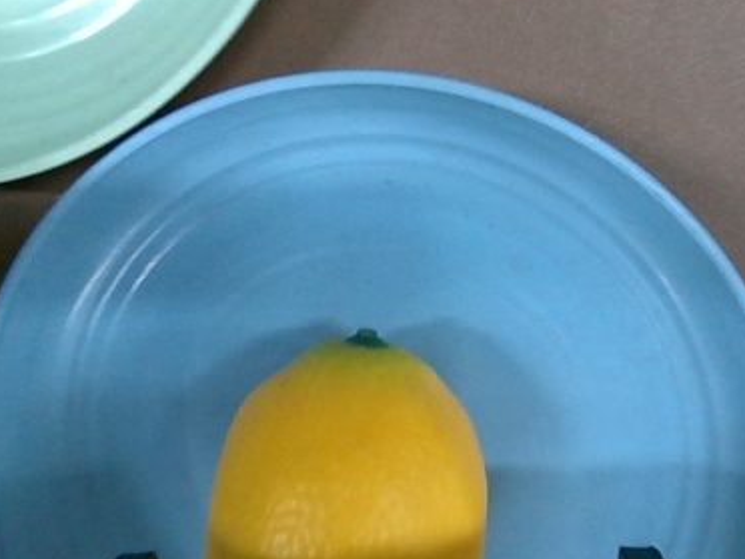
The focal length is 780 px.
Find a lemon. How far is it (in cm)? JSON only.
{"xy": [349, 529], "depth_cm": 14.4}
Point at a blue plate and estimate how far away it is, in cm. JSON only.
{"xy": [595, 317], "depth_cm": 18.0}
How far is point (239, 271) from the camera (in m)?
0.187
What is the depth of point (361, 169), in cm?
17.5
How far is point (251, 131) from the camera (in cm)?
16.9
